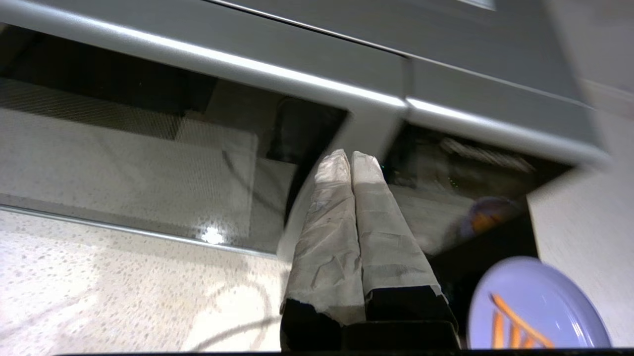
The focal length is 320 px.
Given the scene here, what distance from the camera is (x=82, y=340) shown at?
299 millimetres

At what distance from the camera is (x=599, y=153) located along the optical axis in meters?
0.155

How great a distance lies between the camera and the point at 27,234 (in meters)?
0.327

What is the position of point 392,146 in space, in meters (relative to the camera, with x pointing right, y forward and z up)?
(0.039, 0.168, 0.019)

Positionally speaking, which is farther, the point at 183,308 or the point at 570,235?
the point at 570,235

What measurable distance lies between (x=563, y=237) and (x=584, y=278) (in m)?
0.062

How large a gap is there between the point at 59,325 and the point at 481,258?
1.557ft

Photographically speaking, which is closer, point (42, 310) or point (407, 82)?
point (407, 82)

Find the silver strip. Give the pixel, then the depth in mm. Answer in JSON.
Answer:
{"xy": [369, 126], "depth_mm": 158}

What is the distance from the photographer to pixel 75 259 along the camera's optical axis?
0.327m

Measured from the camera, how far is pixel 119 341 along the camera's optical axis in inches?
12.02

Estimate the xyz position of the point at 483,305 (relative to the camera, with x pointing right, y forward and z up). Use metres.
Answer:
(0.199, 0.387, -0.147)

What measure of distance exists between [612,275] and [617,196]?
0.551 feet

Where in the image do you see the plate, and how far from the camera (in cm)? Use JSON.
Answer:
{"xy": [540, 291], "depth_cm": 41.3}

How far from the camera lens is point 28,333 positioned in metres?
0.292

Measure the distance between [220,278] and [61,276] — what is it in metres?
0.152

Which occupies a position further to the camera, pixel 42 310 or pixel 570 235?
pixel 570 235

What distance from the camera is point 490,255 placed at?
0.428 meters

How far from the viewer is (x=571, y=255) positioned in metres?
0.477
